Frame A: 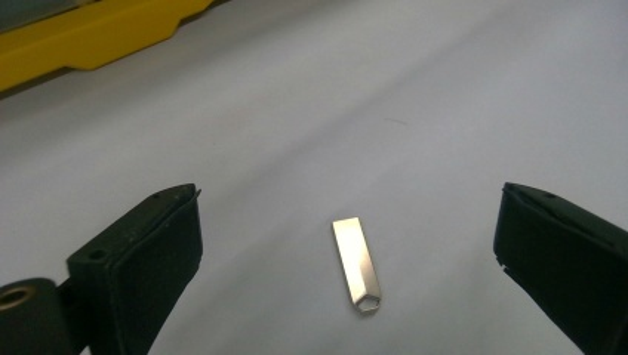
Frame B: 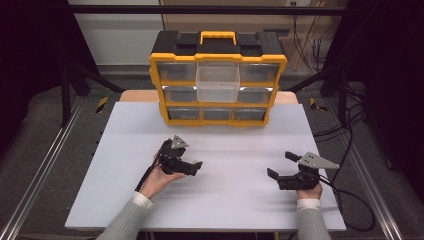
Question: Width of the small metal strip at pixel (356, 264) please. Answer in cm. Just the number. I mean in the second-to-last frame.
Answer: 1.3

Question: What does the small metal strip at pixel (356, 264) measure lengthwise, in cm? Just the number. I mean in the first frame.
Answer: 3.8

